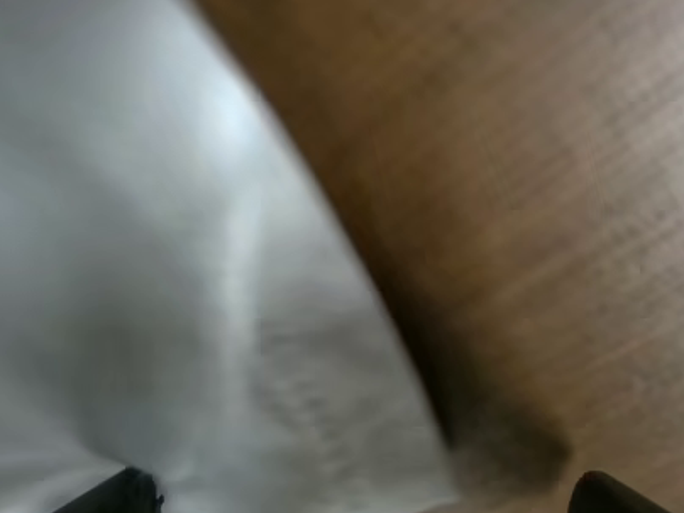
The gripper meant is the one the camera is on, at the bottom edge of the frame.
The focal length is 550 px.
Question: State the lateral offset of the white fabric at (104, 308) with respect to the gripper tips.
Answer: 40 millimetres to the left

